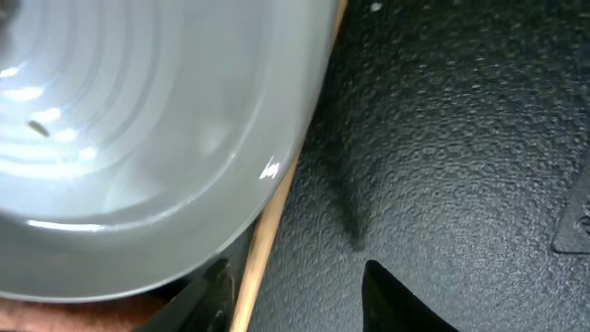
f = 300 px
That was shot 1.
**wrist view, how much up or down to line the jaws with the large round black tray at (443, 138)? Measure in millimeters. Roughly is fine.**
up by 42

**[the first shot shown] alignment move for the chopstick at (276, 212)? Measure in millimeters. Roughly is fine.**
left by 5; up by 15

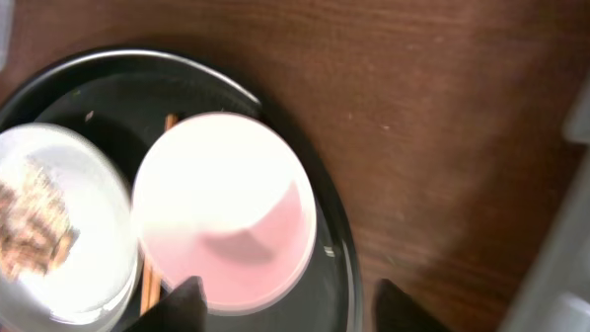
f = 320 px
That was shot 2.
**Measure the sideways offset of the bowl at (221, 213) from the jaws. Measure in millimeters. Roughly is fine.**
left by 48

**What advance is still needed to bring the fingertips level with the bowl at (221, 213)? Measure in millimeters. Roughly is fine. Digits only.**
138

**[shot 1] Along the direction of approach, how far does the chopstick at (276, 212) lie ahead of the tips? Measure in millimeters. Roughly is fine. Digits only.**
13

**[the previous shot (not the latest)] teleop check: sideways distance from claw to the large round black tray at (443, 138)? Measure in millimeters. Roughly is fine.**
right by 44

